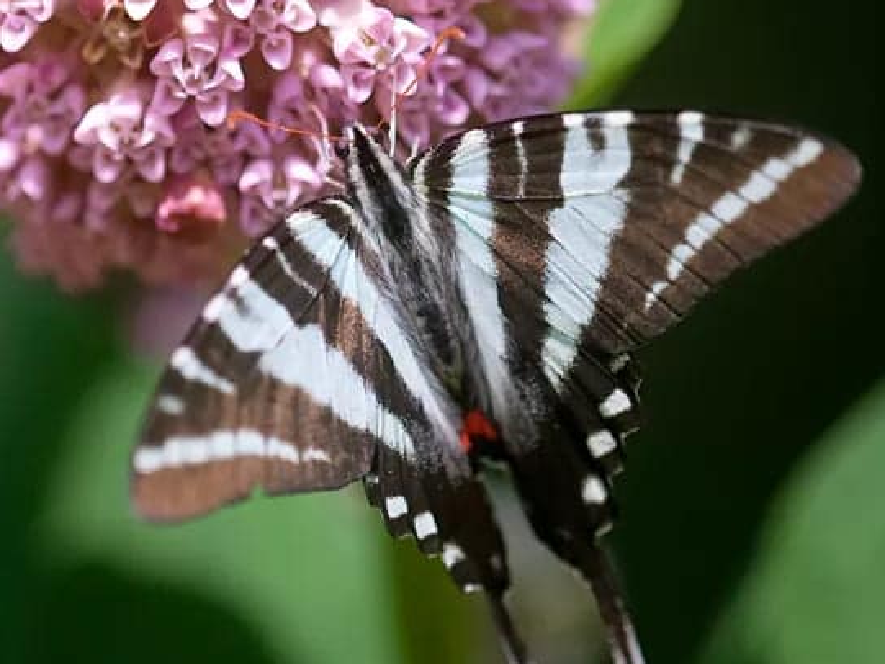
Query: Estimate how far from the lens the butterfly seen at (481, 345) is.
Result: Somewhere near 283 millimetres.
